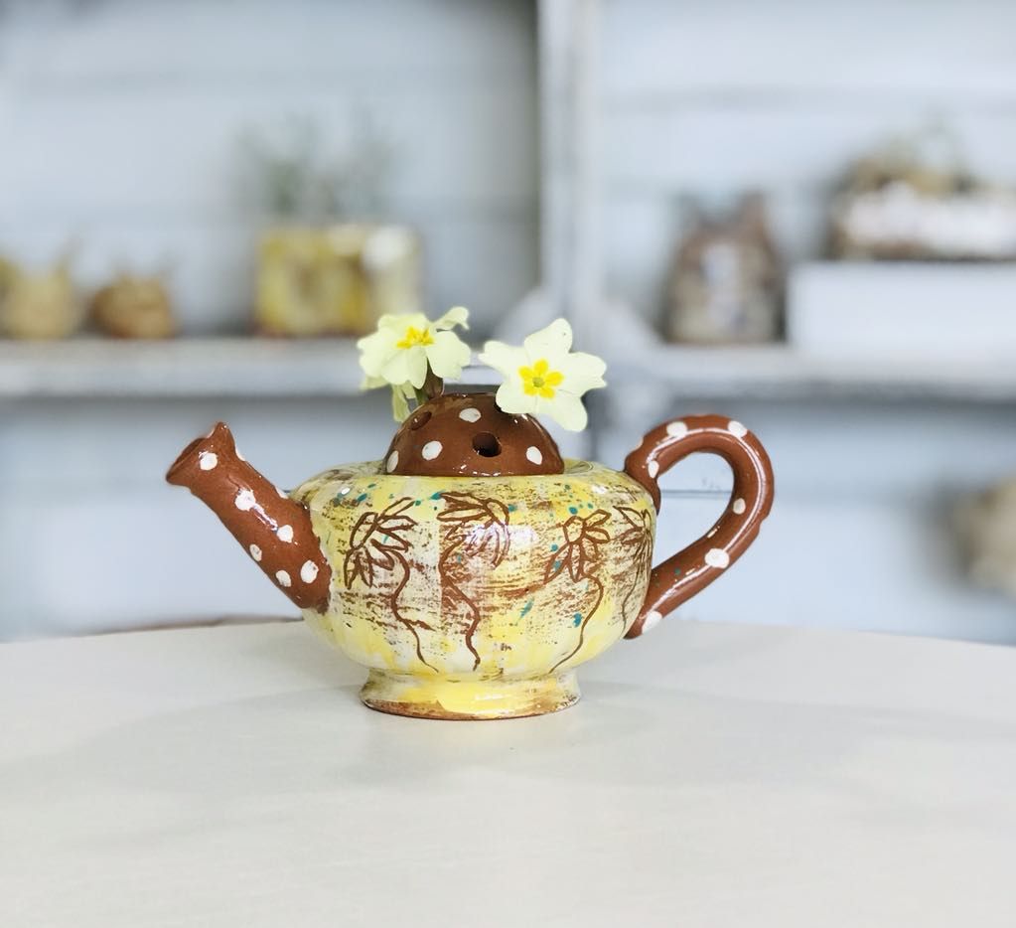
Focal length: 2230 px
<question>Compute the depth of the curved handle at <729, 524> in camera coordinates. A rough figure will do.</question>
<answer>57 centimeters</answer>
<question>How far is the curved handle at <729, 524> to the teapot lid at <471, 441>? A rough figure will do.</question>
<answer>7 centimeters</answer>
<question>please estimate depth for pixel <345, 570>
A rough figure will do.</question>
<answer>53 centimeters</answer>
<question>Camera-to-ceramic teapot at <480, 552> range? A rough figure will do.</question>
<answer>51 centimeters</answer>
